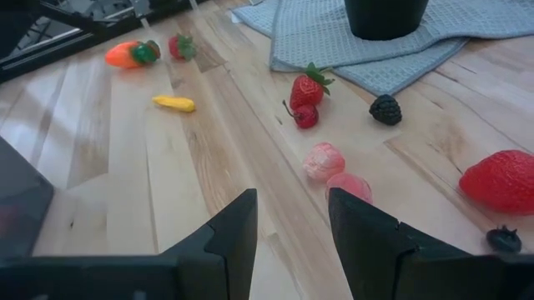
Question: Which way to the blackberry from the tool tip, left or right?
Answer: Right

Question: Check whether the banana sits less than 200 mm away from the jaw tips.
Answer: Nope

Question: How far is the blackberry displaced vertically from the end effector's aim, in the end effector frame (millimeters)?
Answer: Up: 8 mm

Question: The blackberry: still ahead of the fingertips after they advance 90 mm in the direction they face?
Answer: Yep

